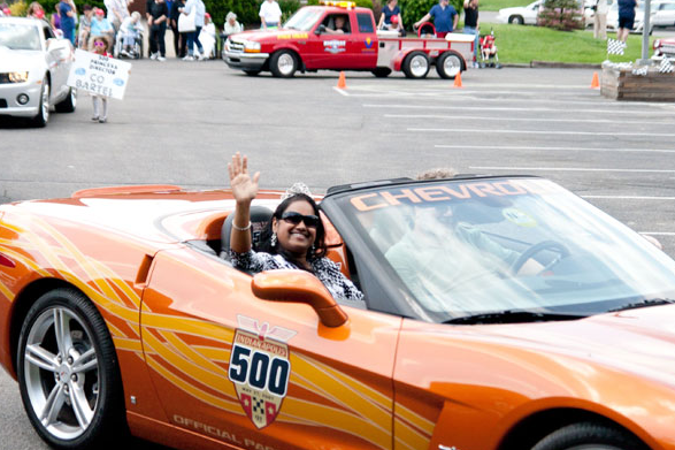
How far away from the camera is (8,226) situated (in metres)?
5.05

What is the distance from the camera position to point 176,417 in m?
4.24

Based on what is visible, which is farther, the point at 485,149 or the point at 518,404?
the point at 485,149

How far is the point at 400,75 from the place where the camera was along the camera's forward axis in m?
30.4

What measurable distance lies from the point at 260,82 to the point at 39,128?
9927 millimetres

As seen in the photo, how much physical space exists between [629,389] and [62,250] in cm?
255

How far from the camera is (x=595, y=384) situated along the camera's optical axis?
3116 millimetres

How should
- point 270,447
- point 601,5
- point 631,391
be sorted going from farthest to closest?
point 601,5
point 270,447
point 631,391

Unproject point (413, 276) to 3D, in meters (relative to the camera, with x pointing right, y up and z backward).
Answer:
(0.26, -0.18, -3.88)

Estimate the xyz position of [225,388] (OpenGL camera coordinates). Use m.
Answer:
(-0.40, -0.59, -4.02)

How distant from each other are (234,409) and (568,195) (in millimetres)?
1689

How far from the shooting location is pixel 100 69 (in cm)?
1721

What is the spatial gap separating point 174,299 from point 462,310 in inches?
44.8

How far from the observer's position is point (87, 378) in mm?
4633

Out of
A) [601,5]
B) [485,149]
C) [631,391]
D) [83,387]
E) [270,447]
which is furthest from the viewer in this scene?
[601,5]

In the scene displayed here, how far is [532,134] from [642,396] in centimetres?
1563

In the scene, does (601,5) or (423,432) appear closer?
(423,432)

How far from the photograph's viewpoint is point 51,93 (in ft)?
58.8

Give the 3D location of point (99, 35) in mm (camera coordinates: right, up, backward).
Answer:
(-5278, 4206, -24810)

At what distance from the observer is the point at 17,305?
4.89 metres

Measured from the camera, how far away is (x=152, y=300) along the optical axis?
168 inches

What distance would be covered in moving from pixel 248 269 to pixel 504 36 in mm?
38636

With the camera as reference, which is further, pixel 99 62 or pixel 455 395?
pixel 99 62
